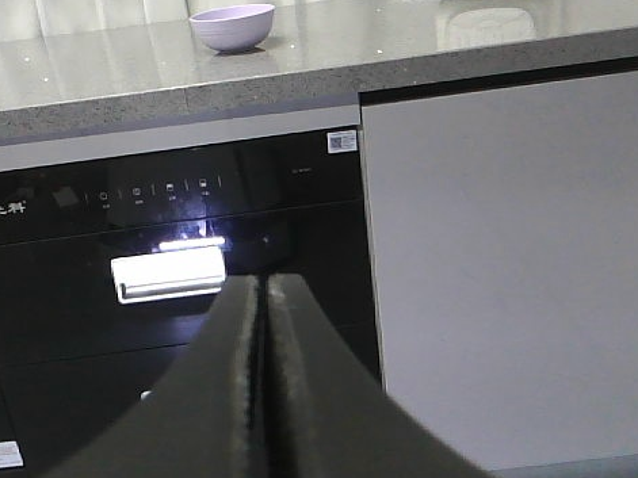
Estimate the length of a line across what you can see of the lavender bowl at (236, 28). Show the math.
Physical span ≈ 11.5 cm
Opposite edges: (196, 34), (271, 23)
Apparent span = sqrt((271 - 196)^2 + (34 - 23)^2) = 76 px
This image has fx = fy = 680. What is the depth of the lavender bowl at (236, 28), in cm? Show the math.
Distance from the camera = focal length * physical span / apparent span = 680 * 11.5 / 76 = 102.9 cm
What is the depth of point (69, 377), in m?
1.06
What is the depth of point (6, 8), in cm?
149.1
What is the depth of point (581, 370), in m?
1.06
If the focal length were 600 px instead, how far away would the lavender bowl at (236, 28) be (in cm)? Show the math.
Distance from the camera = focal length * physical span / apparent span = 600 * 11.5 / 76 = 90.8 cm
